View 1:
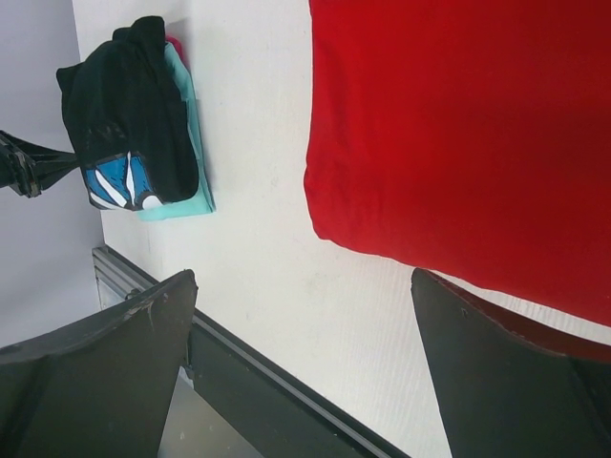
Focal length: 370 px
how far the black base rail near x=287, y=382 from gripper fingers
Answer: Around 35.4 cm, I'd say.
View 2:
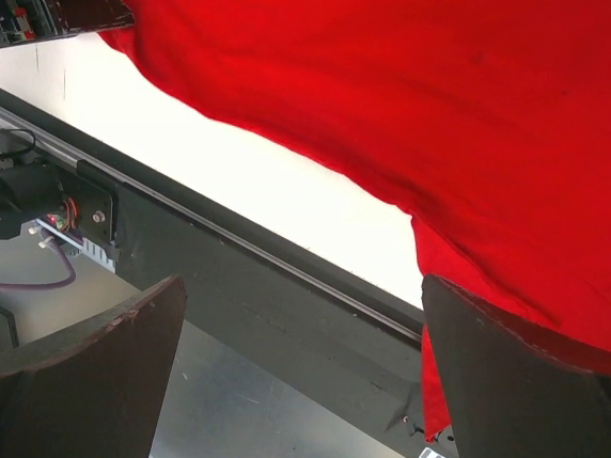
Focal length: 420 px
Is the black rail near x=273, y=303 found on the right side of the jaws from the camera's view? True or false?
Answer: False
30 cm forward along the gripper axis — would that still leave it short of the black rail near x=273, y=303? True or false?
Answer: False
